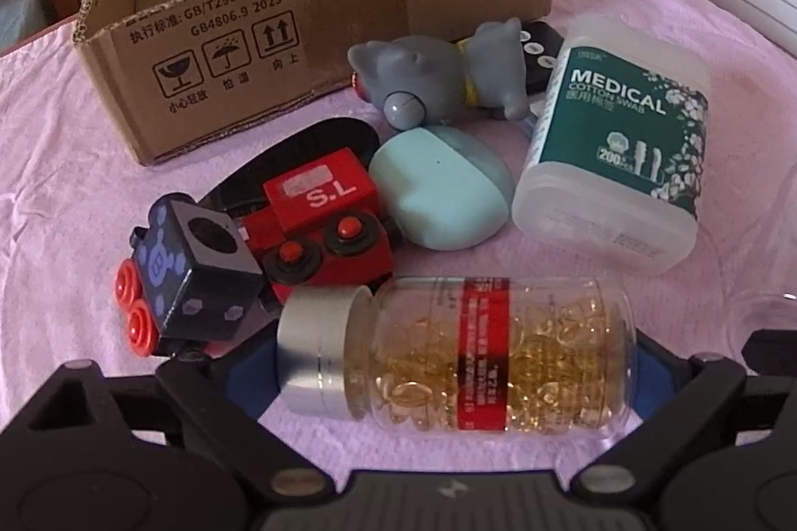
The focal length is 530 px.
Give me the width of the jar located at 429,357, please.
0.040 metres

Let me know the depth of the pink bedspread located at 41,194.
0.219 metres

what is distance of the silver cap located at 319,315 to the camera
0.131 metres

